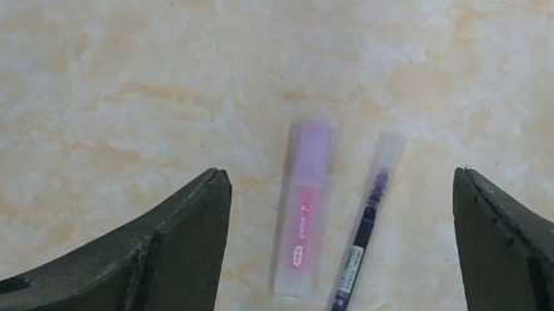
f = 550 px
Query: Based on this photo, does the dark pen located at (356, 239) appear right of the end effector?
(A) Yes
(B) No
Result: A
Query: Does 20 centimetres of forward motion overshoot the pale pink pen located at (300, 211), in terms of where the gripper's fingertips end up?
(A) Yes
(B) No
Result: A
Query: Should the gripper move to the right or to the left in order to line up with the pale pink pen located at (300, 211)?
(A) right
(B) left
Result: B
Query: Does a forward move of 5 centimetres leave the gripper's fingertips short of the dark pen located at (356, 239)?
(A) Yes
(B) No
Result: A
